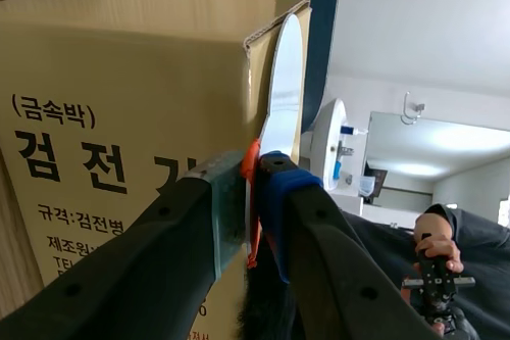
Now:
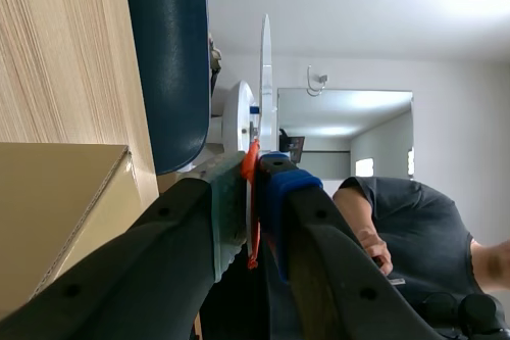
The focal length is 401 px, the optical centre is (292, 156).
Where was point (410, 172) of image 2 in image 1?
[502, 223]
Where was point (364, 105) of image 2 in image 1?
[459, 142]
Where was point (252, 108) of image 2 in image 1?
[343, 128]
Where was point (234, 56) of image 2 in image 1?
[334, 76]
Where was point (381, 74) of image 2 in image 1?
[483, 111]
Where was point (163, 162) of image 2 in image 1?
hidden
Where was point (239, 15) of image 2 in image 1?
[345, 35]
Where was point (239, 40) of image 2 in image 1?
[340, 60]
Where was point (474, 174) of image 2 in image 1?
out of view
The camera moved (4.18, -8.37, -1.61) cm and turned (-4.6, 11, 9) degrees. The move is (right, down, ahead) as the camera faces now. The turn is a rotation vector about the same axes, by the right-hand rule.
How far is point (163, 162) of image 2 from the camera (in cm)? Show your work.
Same point in image 1: hidden, so can't triangulate
Estimated depth ≈ 61.2 cm
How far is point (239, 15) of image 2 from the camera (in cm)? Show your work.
Same point in image 1: (345, 35)
Lens distortion: small
With the camera's turn undone = (345, 35) rotated by (4.6, -11, -9) degrees = (246, -2)
Disparity in y = -2 − 15 = -17 px
Pixels from centre = -2 − 156 = -158 px
Depth = (focal length × move down − pixels from centre × move ahead) ÷ disparity = (401 × (-8.37) − (-158) × (-1.61)) ÷ (-17) = (-3356.37 − 254.38) ÷ (-17) = -3610.75 ÷ (-17) = 212.4 cm
